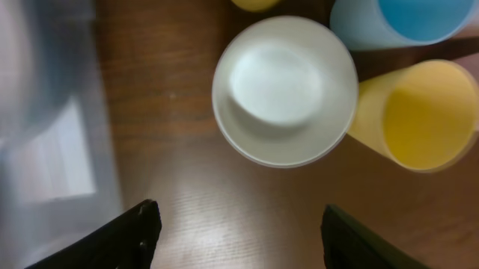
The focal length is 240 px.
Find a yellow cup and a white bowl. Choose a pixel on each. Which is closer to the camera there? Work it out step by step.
Yellow cup: at (423, 112), depth ≈ 19.8 cm
White bowl: at (284, 89), depth ≈ 23.9 cm
Compare the depths: 19.8 < 23.9
Closer: yellow cup
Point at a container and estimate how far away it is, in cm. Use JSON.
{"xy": [45, 149], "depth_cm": 22.6}
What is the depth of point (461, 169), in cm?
27.0
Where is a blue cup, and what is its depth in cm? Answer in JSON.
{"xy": [407, 22], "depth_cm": 18.3}
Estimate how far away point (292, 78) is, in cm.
23.8
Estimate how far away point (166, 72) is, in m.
0.229
